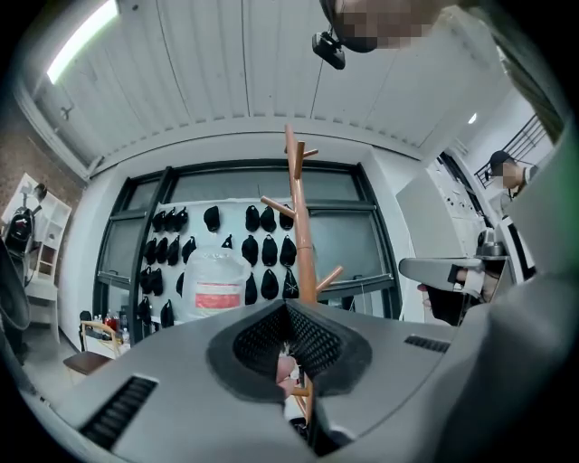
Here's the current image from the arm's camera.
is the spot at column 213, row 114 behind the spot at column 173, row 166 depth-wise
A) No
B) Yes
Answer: A
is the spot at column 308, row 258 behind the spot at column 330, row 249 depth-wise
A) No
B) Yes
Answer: A
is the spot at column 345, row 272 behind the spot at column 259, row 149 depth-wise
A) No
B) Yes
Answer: A
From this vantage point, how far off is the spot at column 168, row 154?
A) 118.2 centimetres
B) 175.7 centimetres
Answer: A
